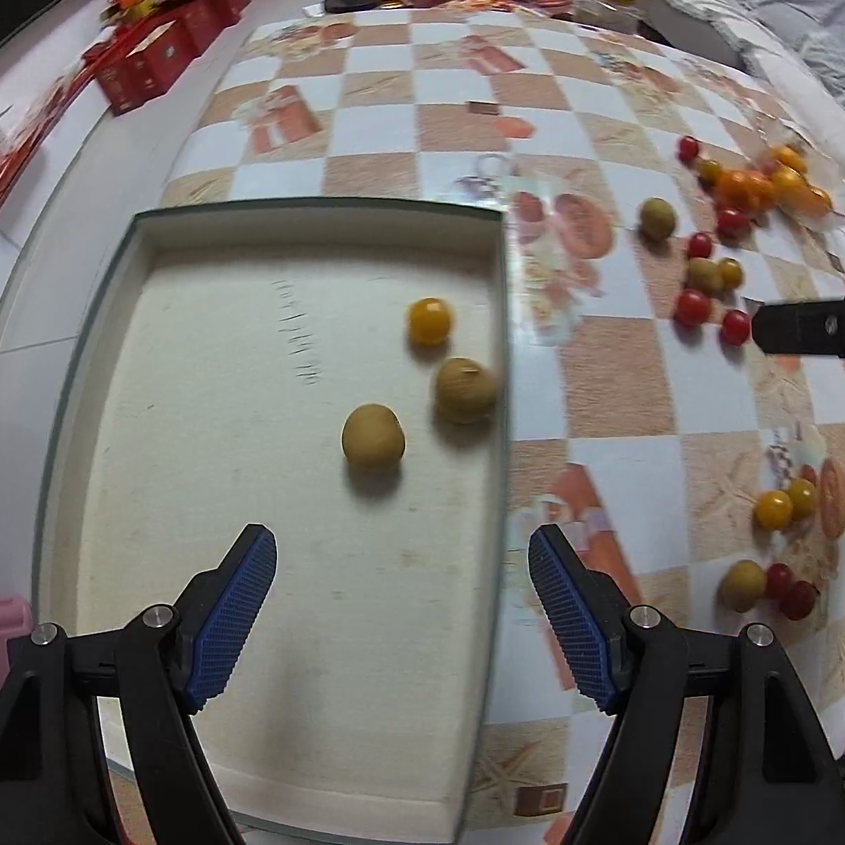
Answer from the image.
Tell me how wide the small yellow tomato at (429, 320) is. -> 0.019 m
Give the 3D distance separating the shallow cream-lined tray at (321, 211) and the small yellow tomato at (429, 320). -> 0.082 m
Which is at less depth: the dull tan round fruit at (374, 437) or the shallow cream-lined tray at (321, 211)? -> the dull tan round fruit
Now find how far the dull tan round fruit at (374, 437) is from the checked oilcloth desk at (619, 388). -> 0.124 m
